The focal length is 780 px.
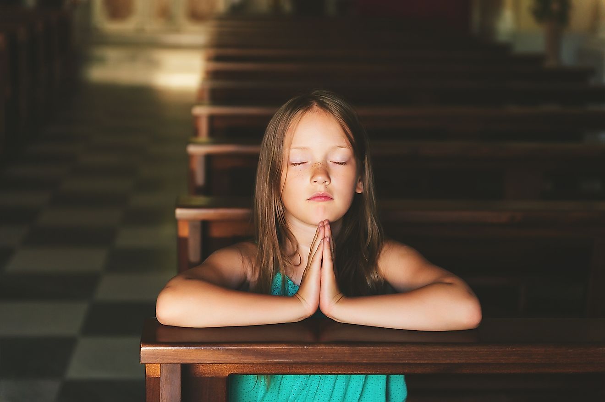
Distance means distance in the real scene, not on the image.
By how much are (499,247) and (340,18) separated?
7035mm

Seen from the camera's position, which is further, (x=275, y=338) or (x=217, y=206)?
(x=217, y=206)

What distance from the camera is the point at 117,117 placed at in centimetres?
689

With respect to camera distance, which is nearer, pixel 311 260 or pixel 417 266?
pixel 311 260

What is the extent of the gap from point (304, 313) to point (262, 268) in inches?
11.1

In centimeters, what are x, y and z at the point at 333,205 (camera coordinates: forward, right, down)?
(134, 5, 1)

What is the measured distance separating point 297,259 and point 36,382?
1.20 metres

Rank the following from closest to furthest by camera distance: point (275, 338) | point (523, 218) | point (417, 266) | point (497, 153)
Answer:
point (275, 338)
point (417, 266)
point (523, 218)
point (497, 153)

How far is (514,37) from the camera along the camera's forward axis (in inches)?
326

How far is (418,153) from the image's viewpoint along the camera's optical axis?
2467 mm

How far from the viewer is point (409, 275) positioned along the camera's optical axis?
140 centimetres

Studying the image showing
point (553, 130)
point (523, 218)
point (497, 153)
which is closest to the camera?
point (523, 218)

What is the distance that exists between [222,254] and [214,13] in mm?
11060

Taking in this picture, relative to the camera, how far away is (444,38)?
633cm

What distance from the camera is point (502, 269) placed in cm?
211

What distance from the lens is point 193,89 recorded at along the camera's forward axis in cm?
868

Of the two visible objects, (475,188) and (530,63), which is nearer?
(475,188)

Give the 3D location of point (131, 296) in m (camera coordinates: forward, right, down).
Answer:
(2.99, -0.66, 0.37)

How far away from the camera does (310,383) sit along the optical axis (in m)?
1.32

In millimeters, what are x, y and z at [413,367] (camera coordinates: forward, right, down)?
(1070, 153, 230)

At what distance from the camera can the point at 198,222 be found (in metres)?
1.94

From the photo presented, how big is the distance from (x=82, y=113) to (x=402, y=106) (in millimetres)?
4430

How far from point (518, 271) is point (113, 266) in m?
1.86
